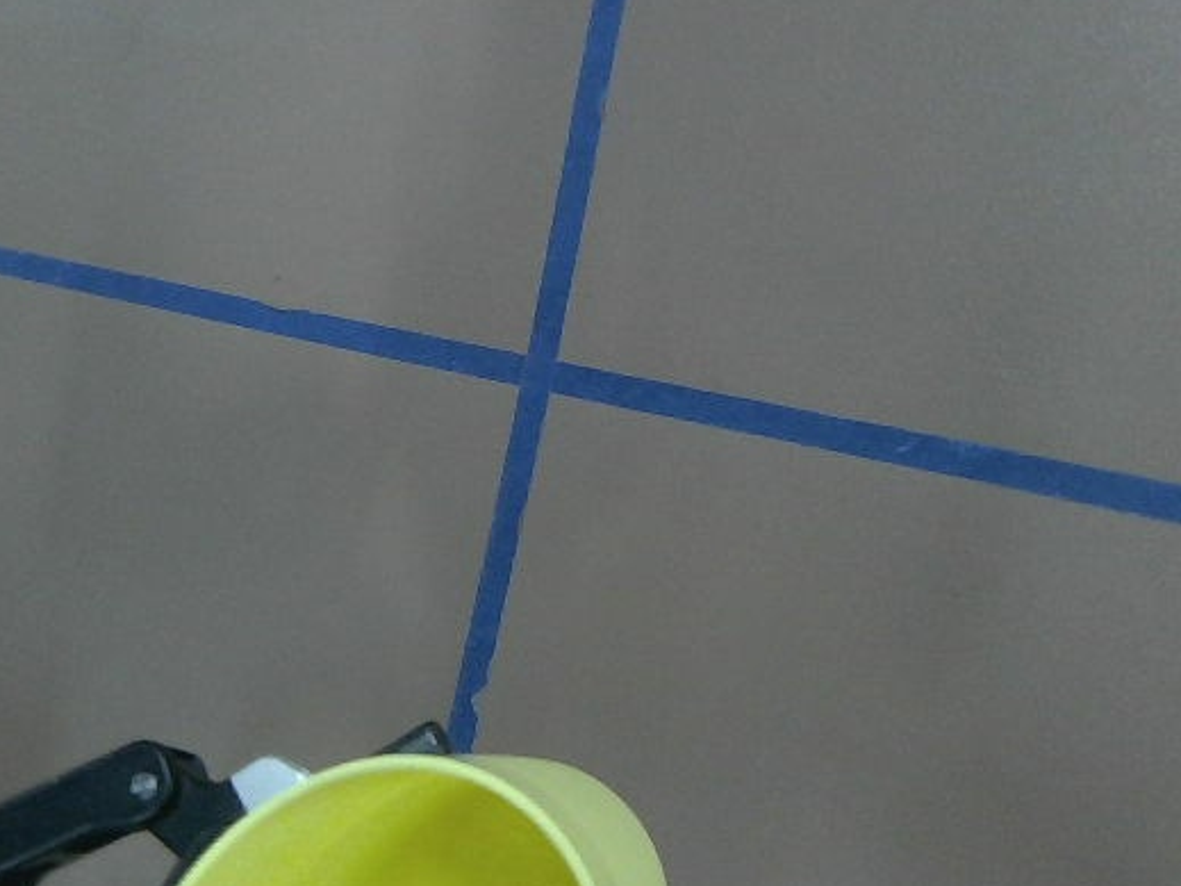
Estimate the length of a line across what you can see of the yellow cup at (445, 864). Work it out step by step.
Physical span: about 7.8 cm
Edges: (196, 864), (658, 864)
Span in pixels = 658 - 196 = 462 px
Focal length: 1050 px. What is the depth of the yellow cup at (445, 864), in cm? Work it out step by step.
Depth = focal length * physical span / span in pixels = 1050 * 7.8 / 462 = 17.7 cm
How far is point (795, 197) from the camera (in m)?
0.30
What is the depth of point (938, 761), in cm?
28.7
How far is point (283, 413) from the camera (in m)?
0.35
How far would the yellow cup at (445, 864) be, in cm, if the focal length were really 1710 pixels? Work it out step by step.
Depth = focal length * physical span / span in pixels = 1710 * 7.8 / 462 = 28.9 cm
